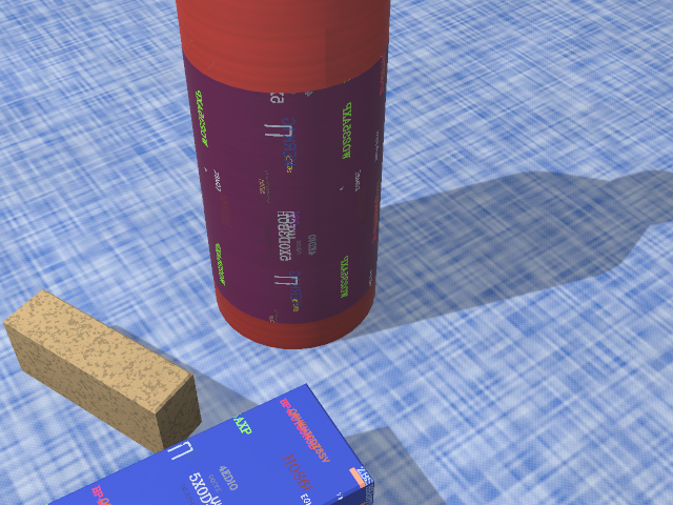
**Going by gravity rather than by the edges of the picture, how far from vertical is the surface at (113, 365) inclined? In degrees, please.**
90 deg

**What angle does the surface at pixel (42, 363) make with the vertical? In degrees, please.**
0 deg

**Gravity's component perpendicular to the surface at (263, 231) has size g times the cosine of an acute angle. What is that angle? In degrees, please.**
90 deg

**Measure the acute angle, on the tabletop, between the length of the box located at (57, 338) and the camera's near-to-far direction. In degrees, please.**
57 deg

